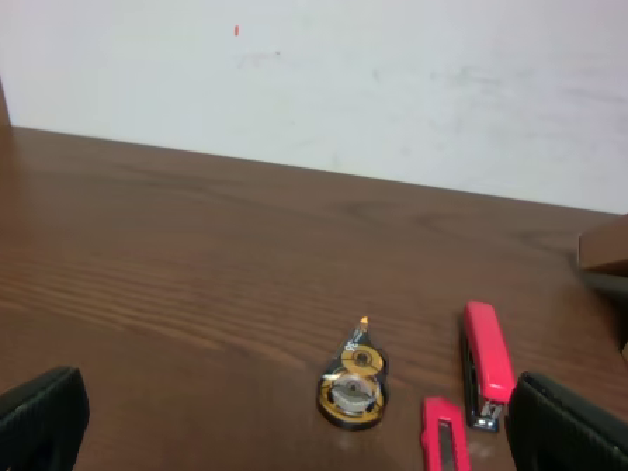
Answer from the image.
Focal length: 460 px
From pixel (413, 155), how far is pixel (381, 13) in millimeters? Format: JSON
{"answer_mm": 180}
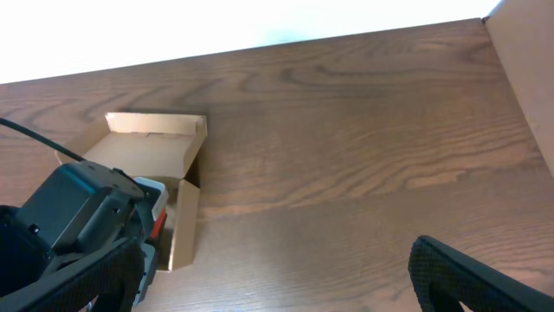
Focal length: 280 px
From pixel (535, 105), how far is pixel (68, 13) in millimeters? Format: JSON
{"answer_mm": 861}
